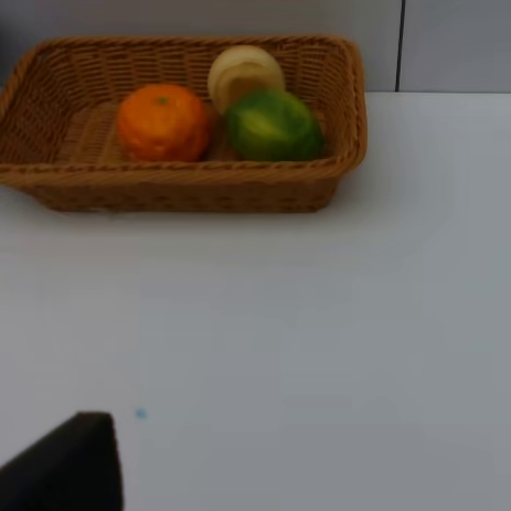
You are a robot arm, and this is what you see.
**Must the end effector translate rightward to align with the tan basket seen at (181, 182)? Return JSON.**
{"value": false}

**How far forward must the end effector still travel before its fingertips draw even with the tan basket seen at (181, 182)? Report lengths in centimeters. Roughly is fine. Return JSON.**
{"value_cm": 37}

